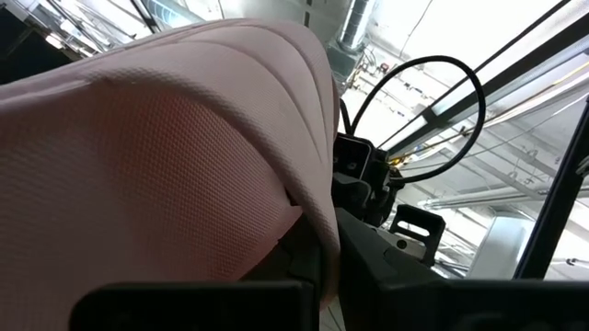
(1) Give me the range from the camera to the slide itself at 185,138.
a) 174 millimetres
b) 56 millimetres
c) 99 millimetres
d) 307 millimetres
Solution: c)
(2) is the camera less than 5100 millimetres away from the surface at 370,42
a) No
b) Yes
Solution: b)
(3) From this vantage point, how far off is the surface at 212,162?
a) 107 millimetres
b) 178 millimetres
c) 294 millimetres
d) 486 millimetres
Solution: a)
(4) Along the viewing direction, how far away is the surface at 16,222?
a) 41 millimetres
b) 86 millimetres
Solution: b)
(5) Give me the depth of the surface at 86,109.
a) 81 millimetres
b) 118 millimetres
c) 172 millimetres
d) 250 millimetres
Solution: a)
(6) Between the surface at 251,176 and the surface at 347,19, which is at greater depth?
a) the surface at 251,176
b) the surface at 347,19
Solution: b)
